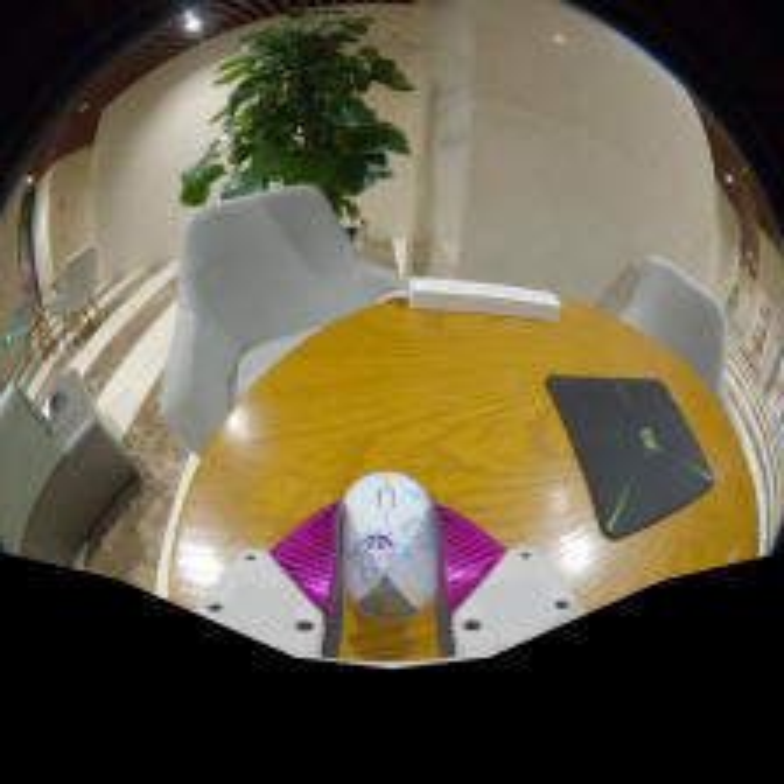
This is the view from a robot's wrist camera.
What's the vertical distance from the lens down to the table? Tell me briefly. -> It's 20.2 centimeters up.
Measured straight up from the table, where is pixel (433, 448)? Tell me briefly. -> Its height is 0.0 centimeters.
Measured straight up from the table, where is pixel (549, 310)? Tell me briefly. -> Its height is 1.8 centimeters.
